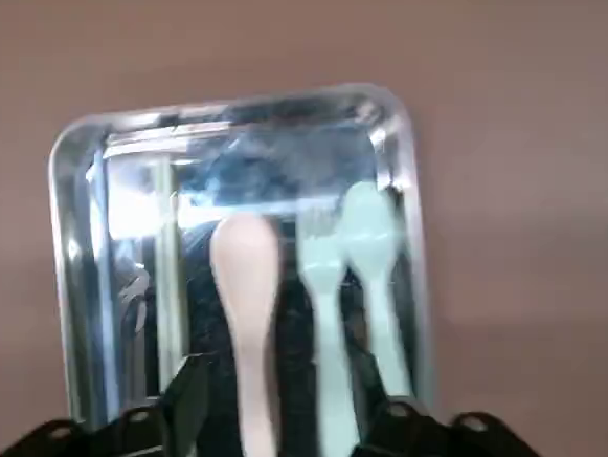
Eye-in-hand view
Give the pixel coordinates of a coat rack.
no coat rack visible
